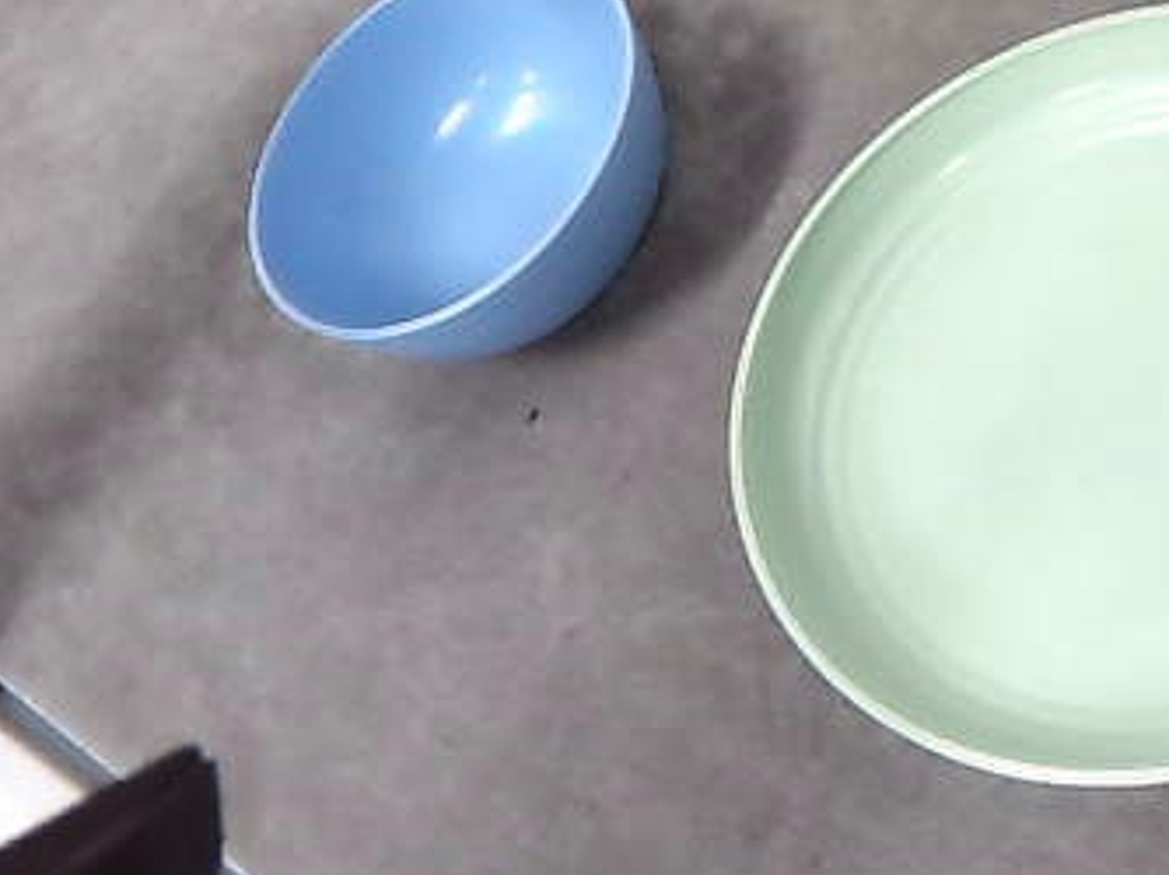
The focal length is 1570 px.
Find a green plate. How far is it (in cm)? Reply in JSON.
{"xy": [1163, 400], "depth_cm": 38.0}
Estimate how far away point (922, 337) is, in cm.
41.4
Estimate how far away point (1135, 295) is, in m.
0.395
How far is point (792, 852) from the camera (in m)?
0.375
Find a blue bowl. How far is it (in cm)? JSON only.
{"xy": [463, 159], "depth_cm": 51.6}
